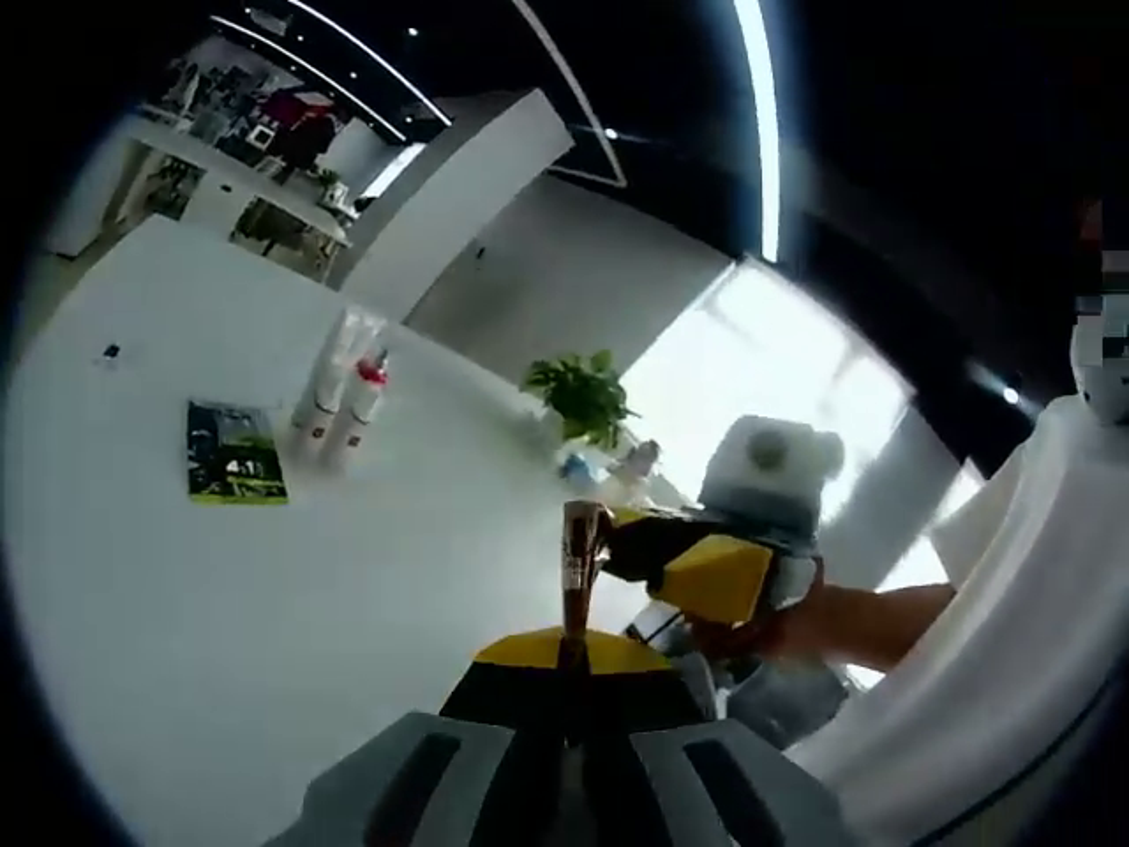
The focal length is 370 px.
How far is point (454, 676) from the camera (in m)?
0.305
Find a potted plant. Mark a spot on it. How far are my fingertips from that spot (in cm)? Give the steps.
Where the fingertips would meet: at (570, 605), depth ≈ 12.4 cm
Potted plant: at (583, 389), depth ≈ 116.3 cm
Forward = object depth - fingertip depth = 116.3 - 12.4 = 103.9 cm
Right of the fingertips ≈ 1.8 cm
Down from the fingertips ≈ -27.7 cm
Straight-line distance = sqrt(forward^2 + right^2 + down^2) = sqrt(103.9^2 + 1.8^2 + (-27.7)^2) = 107.5 cm
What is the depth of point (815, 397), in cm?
217.1
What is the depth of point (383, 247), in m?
2.075
